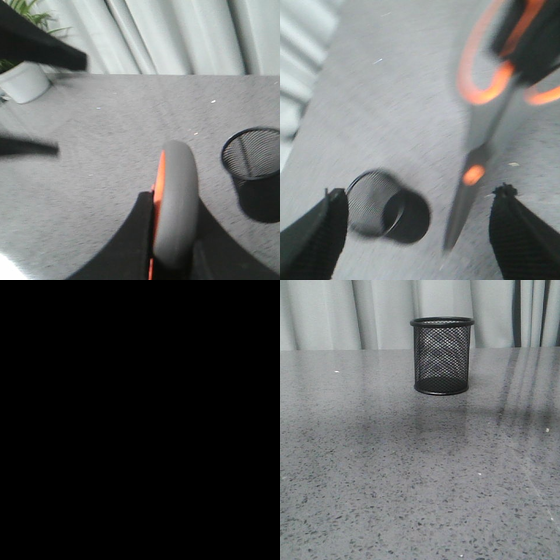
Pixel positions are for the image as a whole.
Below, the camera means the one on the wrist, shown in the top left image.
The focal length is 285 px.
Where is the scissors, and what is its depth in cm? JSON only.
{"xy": [175, 169], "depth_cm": 8.2}
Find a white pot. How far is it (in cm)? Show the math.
Position in the image: (20, 78)
Edge pixels: (13, 67), (29, 101)
Apparent span = √((29 − 13)² + (101 − 67)²) = 38 px
Actual span ≈ 12.9 cm
Distance from the camera = focal length × actual span ÷ apparent span = 285 × 12.9 ÷ 38 = 96.8 cm
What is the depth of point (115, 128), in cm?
70.0
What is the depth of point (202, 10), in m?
0.598
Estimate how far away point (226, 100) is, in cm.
62.1
